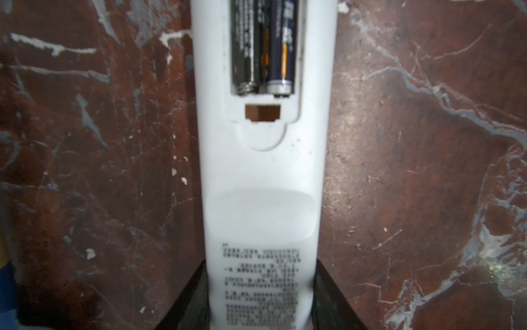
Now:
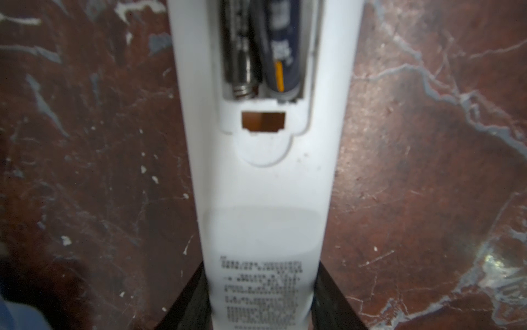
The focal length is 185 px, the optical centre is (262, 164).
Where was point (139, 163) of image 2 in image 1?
[171, 166]
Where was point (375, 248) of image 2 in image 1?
[385, 229]
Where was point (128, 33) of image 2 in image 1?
[169, 55]
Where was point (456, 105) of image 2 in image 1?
[431, 95]
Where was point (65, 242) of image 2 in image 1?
[89, 256]
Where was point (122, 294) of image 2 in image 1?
[142, 309]
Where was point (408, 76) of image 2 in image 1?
[391, 76]
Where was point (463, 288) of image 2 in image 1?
[467, 261]
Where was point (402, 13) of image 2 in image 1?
[380, 30]
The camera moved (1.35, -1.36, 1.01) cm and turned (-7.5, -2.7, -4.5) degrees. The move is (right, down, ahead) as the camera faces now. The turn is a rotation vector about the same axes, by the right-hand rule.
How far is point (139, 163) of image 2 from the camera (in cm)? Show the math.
In image 1: (171, 166)
Lens distortion: small
Without the rotation = (171, 166) rotated by (7.5, 2.7, 4.5) degrees = (182, 135)
Disparity in x = 182 − 139 = 43 px
Pixels from centre = 182 − 262 = -80 px
Depth = (focal length × move right − pixels from centre × move ahead) ÷ disparity = (185 × 1.35 − (-80) × 1.01) ÷ 43 = (249.75 − (-80.8)) ÷ 43 = 330.55 ÷ 43 = 7.7 cm
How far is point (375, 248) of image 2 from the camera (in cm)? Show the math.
In image 1: (385, 229)
Lens distortion: small
Without the rotation = (385, 229) rotated by (7.5, 2.7, 4.5) degrees = (388, 214)
Disparity in y = 214 − 248 = -34 px
Pixels from centre = 214 − 164 = 50 px
Depth = (focal length × move down − pixels from centre × move ahead) ÷ disparity = (185 × (-1.36) − 50 × 1.01) ÷ (-34) = (-251.6 − 50.5) ÷ (-34) = -302.1 ÷ (-34) = 8.9 cm
